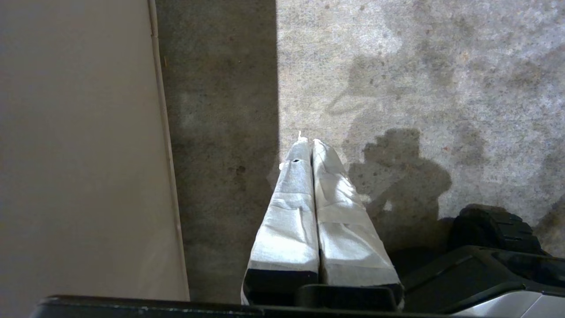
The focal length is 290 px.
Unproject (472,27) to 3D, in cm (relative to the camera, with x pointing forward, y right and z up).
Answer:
(43.8, 29.4, 21.4)

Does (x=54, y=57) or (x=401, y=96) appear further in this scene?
(x=401, y=96)

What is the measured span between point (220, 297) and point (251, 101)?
1.346 feet

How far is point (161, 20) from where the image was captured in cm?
45.6

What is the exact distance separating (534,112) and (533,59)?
0.084 meters

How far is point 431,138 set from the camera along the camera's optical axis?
0.488 meters

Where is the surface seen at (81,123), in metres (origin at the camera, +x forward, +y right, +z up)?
(0.191, -0.136, 0.028)

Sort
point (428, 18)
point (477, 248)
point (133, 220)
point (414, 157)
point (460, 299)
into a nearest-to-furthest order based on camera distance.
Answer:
point (133, 220), point (460, 299), point (477, 248), point (428, 18), point (414, 157)

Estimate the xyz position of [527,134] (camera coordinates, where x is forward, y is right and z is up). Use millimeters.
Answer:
(477, 413, 52)

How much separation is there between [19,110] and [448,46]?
524 mm

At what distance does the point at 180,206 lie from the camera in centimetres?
54.2

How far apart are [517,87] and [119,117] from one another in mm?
569

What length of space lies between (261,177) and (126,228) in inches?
11.47

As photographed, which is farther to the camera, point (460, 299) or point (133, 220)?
point (460, 299)

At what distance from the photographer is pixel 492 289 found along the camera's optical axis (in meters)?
0.285

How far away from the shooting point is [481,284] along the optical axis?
0.296 m

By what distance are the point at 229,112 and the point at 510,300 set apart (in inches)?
17.39

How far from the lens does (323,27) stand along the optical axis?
449mm

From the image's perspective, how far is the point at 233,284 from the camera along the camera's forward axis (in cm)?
58.8

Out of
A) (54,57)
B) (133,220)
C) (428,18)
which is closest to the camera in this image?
(54,57)

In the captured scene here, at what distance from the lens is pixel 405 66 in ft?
1.504

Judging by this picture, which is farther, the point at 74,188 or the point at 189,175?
the point at 189,175

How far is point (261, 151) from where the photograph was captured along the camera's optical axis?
1.666ft
